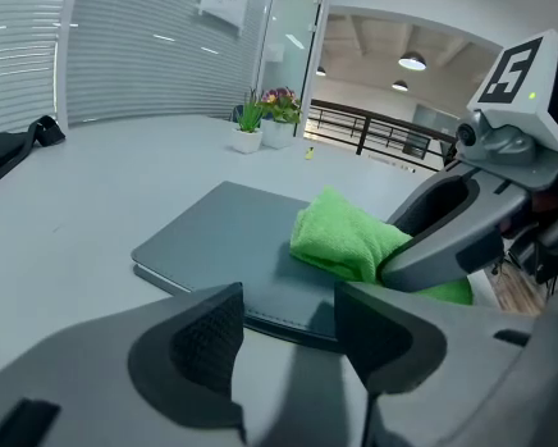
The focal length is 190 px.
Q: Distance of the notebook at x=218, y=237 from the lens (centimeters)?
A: About 15.0 centimeters.
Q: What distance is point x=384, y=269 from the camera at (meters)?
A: About 0.115 meters.
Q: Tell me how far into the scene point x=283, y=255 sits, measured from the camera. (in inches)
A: About 5.8 inches.
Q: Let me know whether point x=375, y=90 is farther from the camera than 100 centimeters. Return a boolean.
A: True
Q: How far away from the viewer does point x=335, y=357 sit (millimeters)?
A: About 100 millimeters.
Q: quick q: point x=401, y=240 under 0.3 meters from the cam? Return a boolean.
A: True
